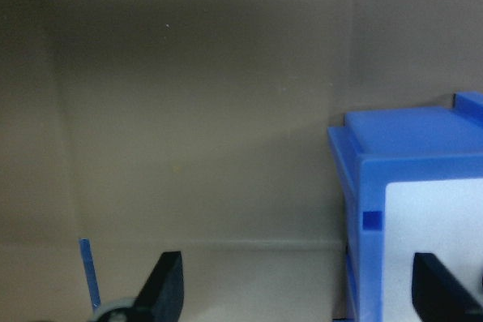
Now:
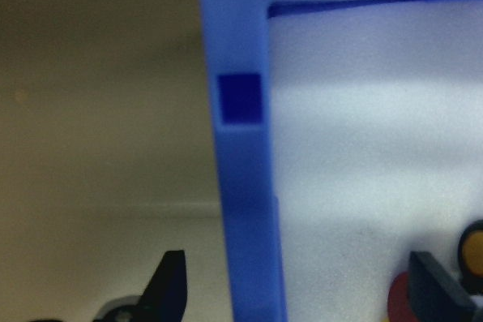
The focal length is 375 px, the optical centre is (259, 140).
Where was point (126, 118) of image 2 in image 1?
[249, 182]
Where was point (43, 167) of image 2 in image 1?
[191, 214]
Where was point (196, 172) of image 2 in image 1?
[294, 218]
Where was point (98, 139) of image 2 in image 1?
[229, 196]
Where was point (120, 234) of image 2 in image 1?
[239, 260]
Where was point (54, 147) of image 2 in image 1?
[200, 201]
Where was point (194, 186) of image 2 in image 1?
[292, 228]
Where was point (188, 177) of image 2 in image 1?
[289, 221]
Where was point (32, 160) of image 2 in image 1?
[184, 209]
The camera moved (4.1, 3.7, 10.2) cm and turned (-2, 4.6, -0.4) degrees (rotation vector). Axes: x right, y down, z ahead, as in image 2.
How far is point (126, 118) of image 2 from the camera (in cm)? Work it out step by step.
Same point in image 1: (249, 182)
Lens distortion: small
Corrected for the turn = (249, 182) rotated by (2, -4.6, 0.4) degrees = (219, 169)
Shift in x = 219 - 126 = 93 px
Pixels from centre = 219 - 259 = -40 px
Depth = (focal length × move right - pixels from centre × move ahead) / shift = (375 × 4.1 - (-40) × 10.2) / 93 = (1537.5 - (-408)) / 93 = 1945.5 / 93 = 20.9 cm
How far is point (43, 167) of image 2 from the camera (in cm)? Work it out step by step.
Same point in image 1: (191, 214)
Lens distortion: small
Corrected for the turn = (191, 214) rotated by (2, -4.6, 0.4) degrees = (159, 201)
Shift in x = 159 - 43 = 116 px
Pixels from centre = 159 - 259 = -100 px
Depth = (focal length × move right - pixels from centre × move ahead) / shift = (375 × 4.1 - (-100) × 10.2) / 116 = (1537.5 - (-1020)) / 116 = 2557.5 / 116 = 22.0 cm
